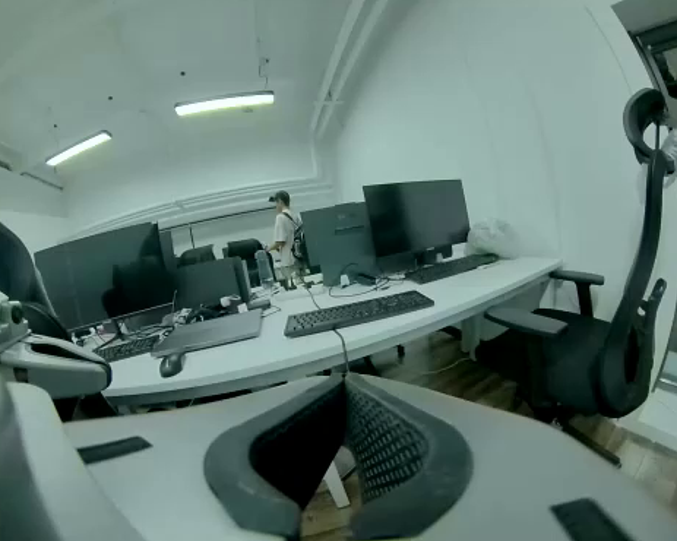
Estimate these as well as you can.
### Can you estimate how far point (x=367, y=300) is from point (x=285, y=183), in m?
Approximately 3.24 m

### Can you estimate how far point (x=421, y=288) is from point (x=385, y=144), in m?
Approximately 1.99 m

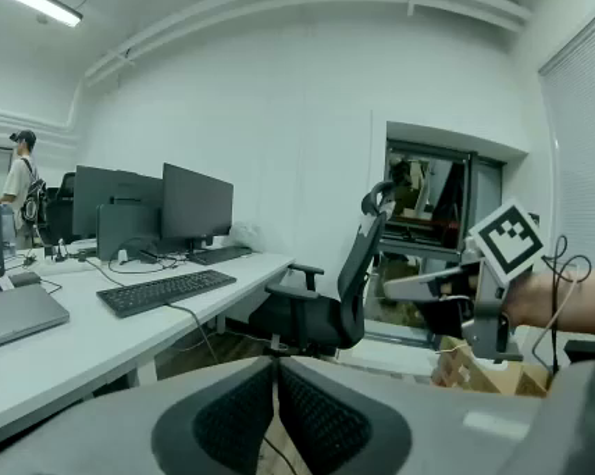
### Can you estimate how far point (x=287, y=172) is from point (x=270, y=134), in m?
Approximately 0.37 m

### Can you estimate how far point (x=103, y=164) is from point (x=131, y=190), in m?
Approximately 2.22 m

